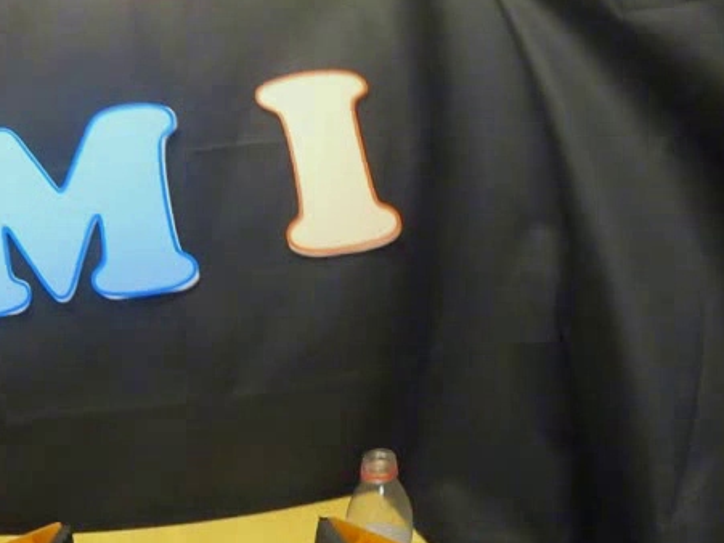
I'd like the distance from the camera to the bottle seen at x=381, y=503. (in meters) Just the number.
0.375

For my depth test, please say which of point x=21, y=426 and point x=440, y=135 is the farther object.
point x=440, y=135

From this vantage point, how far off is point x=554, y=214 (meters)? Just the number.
0.773

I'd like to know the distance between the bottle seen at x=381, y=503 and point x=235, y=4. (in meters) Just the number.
0.786

